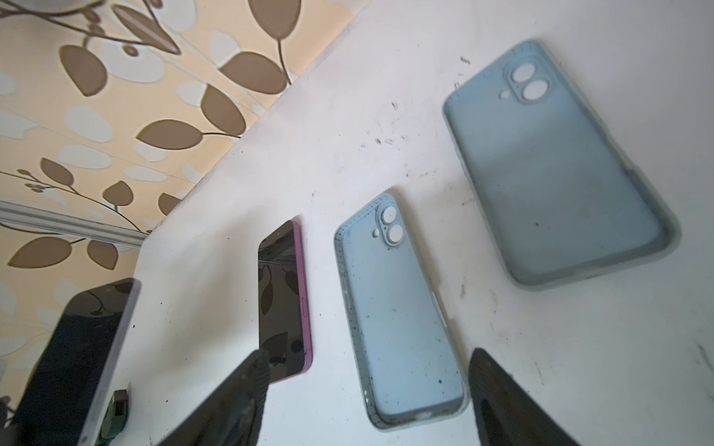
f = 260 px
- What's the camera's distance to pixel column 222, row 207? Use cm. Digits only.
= 46.3
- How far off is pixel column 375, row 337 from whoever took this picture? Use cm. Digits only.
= 19.8
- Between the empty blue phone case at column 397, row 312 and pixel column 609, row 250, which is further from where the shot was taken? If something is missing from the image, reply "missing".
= empty blue phone case at column 397, row 312
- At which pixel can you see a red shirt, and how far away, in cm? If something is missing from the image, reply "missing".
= missing
